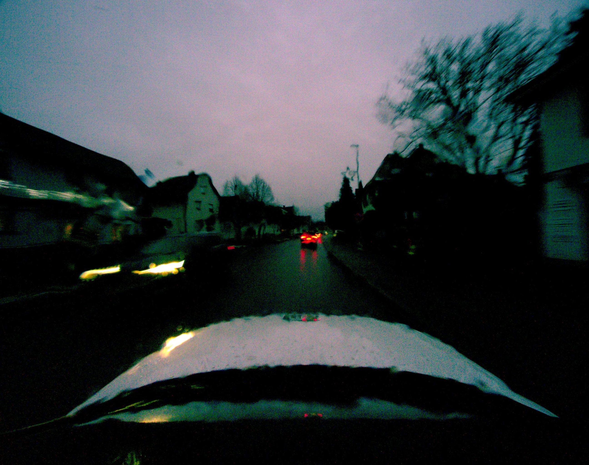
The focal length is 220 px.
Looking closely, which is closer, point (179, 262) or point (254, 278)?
point (179, 262)

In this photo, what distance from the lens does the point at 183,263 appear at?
545 centimetres

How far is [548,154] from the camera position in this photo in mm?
7791

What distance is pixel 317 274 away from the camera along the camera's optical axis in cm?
804

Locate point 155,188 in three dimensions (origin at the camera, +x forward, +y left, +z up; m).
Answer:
(32.20, 20.92, 6.18)

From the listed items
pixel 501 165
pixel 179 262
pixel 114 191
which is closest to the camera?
pixel 179 262

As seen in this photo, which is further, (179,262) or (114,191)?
(114,191)

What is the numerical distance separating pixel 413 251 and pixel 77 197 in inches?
814

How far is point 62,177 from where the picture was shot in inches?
555

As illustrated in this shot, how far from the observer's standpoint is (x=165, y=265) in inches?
205

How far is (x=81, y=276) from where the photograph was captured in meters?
8.34

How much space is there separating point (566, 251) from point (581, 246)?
1.44 ft

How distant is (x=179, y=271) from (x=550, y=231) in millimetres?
12153

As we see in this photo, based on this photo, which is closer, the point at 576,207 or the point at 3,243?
the point at 576,207

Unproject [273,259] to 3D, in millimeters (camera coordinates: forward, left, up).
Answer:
(12788, 1448, -1604)

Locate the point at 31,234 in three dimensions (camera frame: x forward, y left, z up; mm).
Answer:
(12348, 14999, -188)

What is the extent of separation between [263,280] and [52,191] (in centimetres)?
1588

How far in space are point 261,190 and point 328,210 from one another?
12933mm

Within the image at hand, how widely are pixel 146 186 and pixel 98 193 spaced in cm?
478

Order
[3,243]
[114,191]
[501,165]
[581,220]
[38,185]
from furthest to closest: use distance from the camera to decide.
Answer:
[114,191]
[501,165]
[38,185]
[3,243]
[581,220]

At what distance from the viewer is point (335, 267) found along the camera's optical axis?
9.89 m

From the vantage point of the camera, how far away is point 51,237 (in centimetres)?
1334

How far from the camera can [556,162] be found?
7.55 metres
